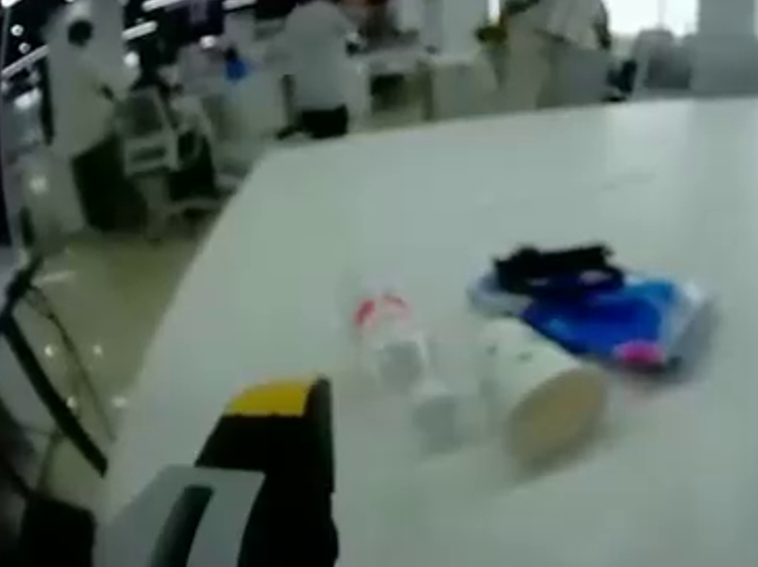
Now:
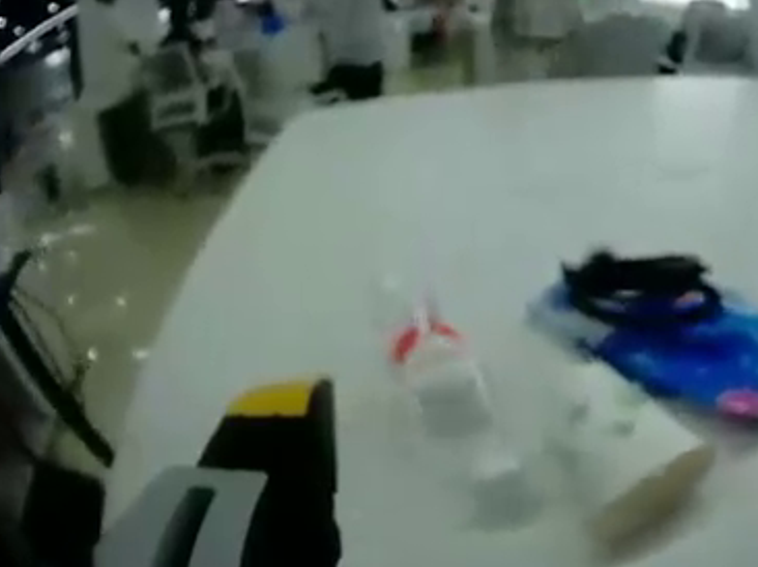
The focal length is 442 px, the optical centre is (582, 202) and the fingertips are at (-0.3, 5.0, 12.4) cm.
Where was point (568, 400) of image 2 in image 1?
[484, 344]
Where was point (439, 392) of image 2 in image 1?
[390, 350]
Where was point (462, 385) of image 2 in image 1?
[408, 343]
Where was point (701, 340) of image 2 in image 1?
[603, 305]
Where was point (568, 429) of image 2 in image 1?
[484, 362]
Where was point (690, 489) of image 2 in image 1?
[595, 418]
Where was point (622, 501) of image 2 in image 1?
[520, 409]
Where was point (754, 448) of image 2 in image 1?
[656, 391]
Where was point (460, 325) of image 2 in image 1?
[407, 298]
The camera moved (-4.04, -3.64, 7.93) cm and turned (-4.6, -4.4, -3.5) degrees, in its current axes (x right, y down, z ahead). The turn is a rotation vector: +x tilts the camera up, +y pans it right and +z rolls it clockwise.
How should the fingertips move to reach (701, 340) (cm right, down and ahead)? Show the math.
Match in image 1: (603, 305)
Lens distortion: too large to triangulate
Depth by eye ≈ 28.9 cm
Right of the camera ≈ 8.2 cm
Down from the camera ≈ 9.6 cm
From the fingertips = (right, down, depth) − fingertips = (8.2, 9.6, 28.9) − (-0.3, 5.0, 12.4) = (8.5, 4.6, 16.5) cm
Would the fingertips close on that exact spot? no
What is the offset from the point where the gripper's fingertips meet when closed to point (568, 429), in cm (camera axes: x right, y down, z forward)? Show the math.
Match in image 1: (484, 362)
Lens distortion: too large to triangulate
Depth by eye ≈ 20.1 cm
Right of the camera ≈ -0.7 cm
Down from the camera ≈ 11.4 cm
From the fingertips = (right, down, depth) − fingertips = (-0.7, 11.4, 20.1) − (-0.3, 5.0, 12.4) = (-0.4, 6.4, 7.7) cm
Would the fingertips close on that exact spot? no
